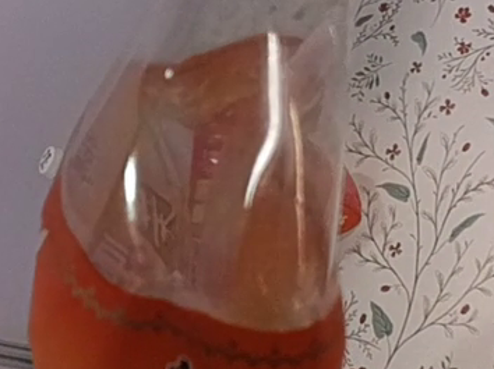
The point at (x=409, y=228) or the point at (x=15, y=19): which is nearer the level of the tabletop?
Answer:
It's the point at (x=409, y=228).
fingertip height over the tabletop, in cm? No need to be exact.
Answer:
The drop is 29 cm.
